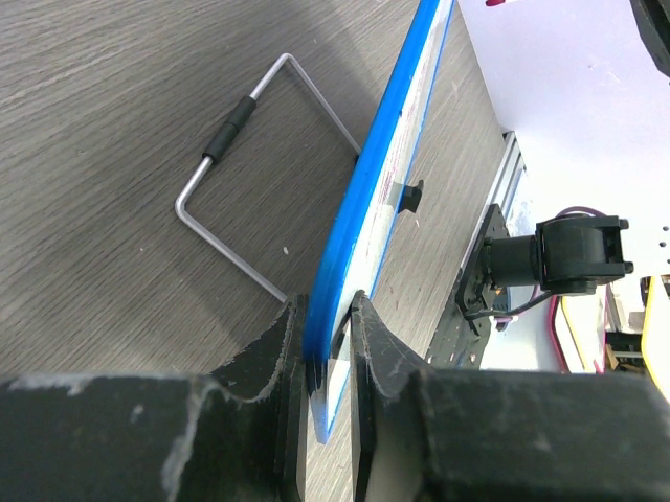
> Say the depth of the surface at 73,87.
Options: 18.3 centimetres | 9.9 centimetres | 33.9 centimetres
18.3 centimetres
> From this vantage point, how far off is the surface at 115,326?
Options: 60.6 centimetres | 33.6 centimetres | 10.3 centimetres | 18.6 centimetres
18.6 centimetres
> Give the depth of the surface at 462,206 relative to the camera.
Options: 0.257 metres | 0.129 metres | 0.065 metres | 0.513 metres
0.513 metres
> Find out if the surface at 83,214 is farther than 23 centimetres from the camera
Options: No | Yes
No
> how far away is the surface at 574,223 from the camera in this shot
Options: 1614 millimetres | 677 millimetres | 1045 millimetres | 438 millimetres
438 millimetres
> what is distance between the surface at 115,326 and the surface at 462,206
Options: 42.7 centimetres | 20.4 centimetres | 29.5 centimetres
42.7 centimetres
